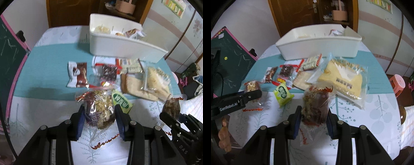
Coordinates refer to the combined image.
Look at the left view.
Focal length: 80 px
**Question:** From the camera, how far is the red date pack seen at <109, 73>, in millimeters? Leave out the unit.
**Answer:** 216

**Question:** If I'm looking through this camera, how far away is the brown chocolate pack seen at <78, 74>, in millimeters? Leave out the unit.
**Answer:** 201

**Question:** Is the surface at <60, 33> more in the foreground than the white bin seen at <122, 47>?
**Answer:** no

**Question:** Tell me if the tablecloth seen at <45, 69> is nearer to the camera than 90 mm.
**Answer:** no

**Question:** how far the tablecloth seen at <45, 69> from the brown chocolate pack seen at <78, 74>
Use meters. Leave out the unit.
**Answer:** 0.117

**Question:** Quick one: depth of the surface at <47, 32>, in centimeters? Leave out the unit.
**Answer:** 32.5

